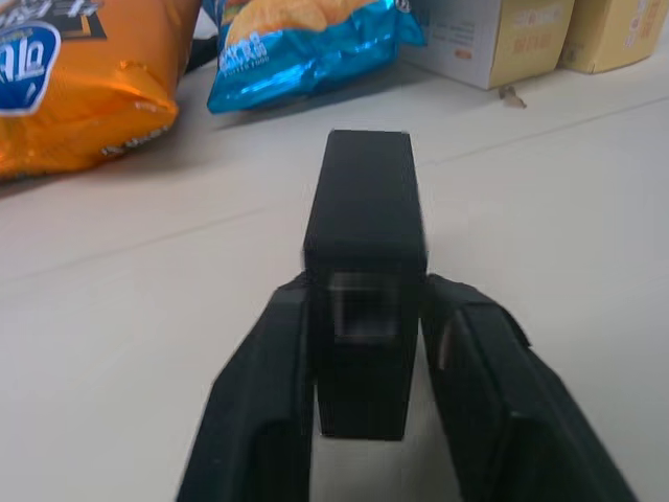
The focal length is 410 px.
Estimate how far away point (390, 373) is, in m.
0.085
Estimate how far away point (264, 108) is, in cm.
29.0
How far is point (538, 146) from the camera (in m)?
0.211
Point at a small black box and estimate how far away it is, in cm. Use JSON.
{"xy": [366, 255], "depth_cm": 7.5}
